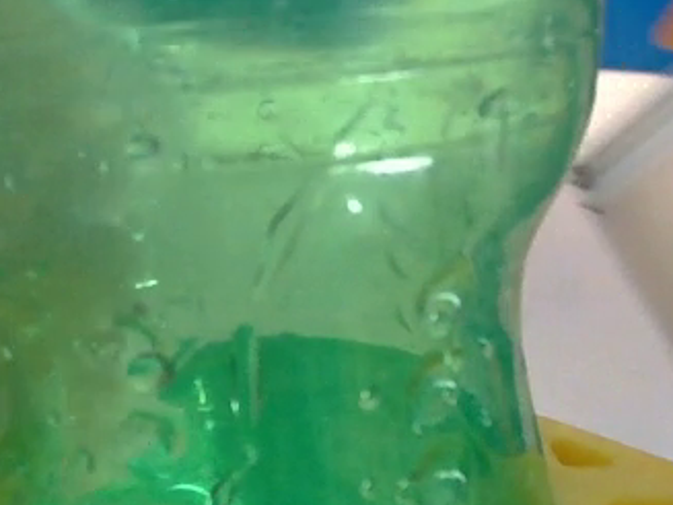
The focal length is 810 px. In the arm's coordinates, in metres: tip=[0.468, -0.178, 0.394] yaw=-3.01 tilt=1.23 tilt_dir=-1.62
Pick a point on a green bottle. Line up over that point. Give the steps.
Green bottle: at (260, 244)
Spot straight below the gripper: (274, 461)
Offset right in the image ≈ -0.019 m
Offset up in the image ≈ 0.002 m
Image right, in the arm's axes = (cos(yaw), sin(yaw)) = (cos(-3.01), sin(-3.01)) = (-0.991, -0.131)
Image up, in the arm's axes = (-sin(yaw), cos(yaw)) = (0.131, -0.991)
Move = offset right · image right + offset up · image up = -0.019 · (-0.991, -0.131) + 0.002 · (0.131, -0.991) = (0.019, 0.001) m
Target = tip + move = (0.468, -0.178) + (0.019, 0.001) = (0.487, -0.177) m
Distance to move = √(0.019² + 0.001²) = 0.019 m
Already lined up (within 0.02 m)? 0.019 < 0.02, so yes
